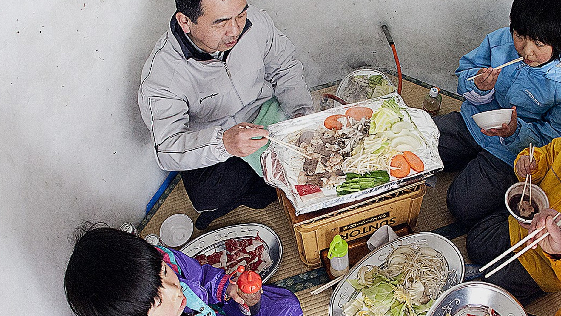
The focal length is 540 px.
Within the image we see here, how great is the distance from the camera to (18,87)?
2.26 meters

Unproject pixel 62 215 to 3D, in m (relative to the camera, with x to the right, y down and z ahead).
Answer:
(-0.96, 0.26, 2.53)

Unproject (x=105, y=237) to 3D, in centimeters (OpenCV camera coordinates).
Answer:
(-57, 26, 185)

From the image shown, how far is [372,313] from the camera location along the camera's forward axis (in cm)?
256

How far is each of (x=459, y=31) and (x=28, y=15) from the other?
8.40 feet

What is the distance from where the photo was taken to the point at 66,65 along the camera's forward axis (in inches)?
97.5

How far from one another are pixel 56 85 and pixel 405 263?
177 cm

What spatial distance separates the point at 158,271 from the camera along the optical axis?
187 centimetres

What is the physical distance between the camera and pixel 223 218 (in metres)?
3.18

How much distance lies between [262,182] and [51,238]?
1.13 meters

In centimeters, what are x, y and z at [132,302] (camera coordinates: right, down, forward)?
(-47, 46, 177)

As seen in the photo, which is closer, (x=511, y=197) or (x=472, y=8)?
(x=511, y=197)

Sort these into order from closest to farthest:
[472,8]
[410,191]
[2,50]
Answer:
1. [2,50]
2. [410,191]
3. [472,8]

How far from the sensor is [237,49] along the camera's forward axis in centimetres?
274

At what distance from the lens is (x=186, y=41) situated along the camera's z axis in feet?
8.42

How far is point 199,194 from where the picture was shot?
2.99 meters

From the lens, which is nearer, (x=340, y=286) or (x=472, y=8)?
(x=340, y=286)

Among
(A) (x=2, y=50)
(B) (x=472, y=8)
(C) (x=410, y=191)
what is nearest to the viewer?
(A) (x=2, y=50)

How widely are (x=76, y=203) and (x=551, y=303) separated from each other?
2.44 metres

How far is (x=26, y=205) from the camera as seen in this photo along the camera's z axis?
90.5 inches

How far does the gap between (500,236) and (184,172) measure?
1747mm

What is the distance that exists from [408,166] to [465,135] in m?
0.86
